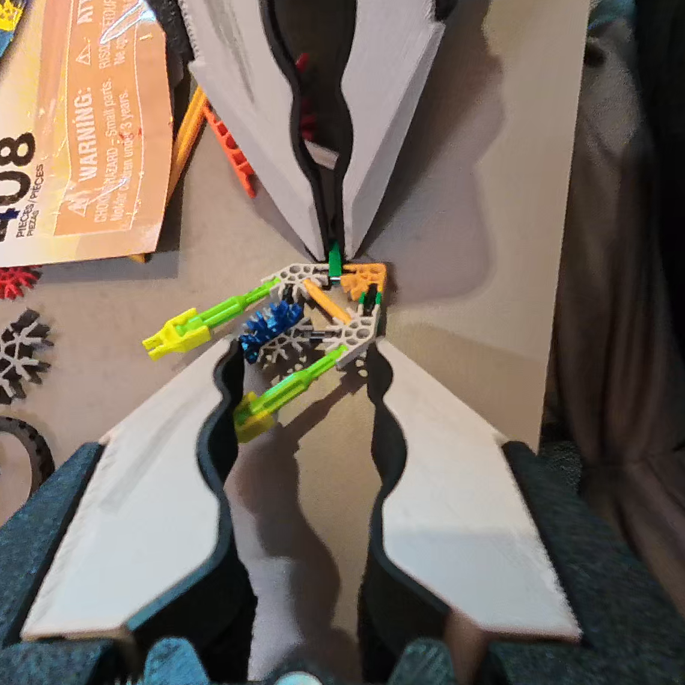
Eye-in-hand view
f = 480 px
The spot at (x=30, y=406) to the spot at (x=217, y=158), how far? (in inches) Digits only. 4.4
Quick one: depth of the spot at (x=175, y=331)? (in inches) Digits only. 5.8
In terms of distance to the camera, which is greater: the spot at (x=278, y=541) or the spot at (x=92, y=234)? spot at (x=92, y=234)
